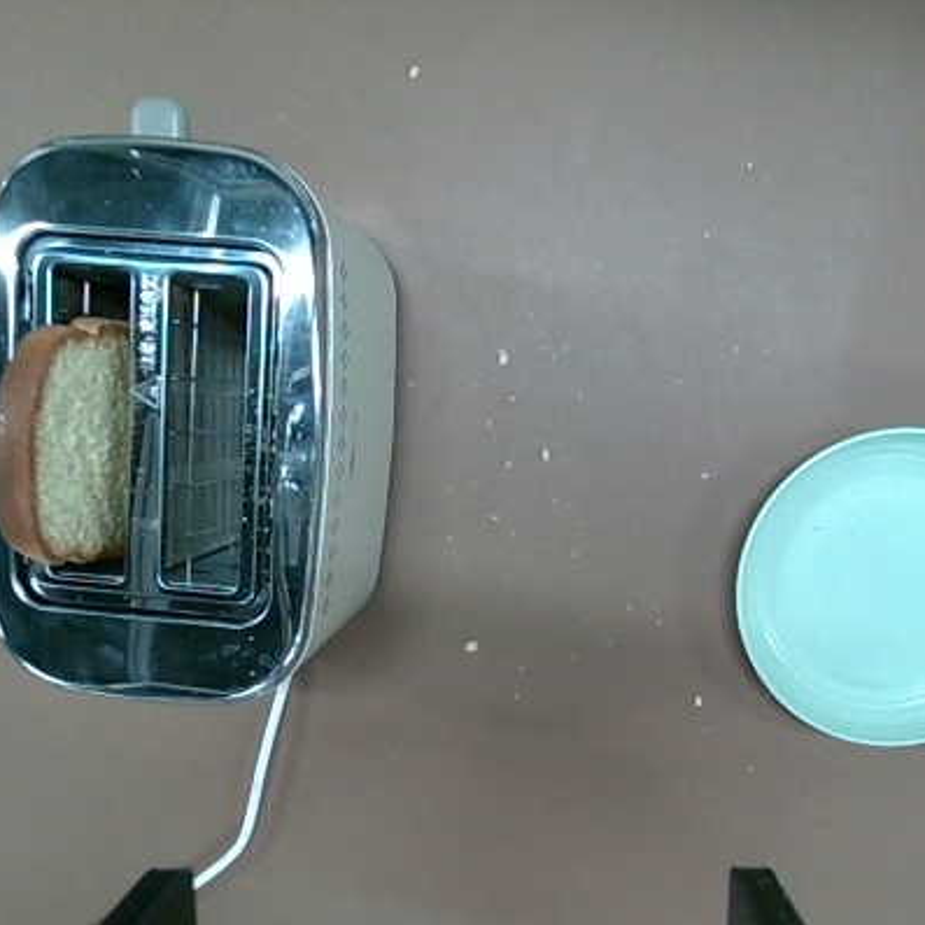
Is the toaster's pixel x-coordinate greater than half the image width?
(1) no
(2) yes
1

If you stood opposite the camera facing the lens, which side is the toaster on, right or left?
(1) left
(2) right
2

